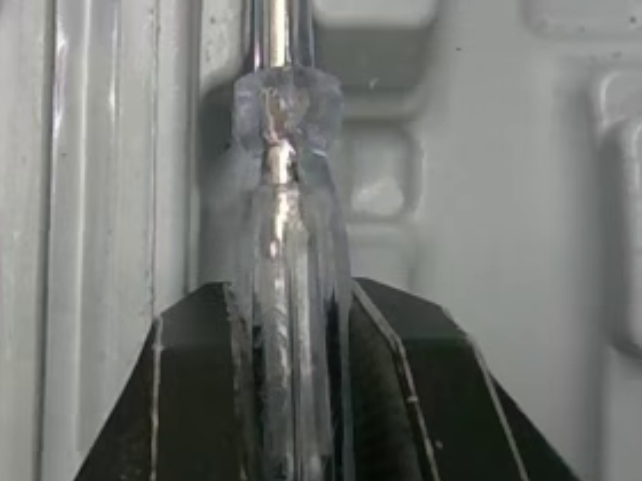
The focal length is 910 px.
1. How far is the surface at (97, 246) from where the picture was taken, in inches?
4.1
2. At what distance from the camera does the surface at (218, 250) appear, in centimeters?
10.7
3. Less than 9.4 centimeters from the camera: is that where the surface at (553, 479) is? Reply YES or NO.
YES
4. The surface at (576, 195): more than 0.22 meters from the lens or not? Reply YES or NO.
NO
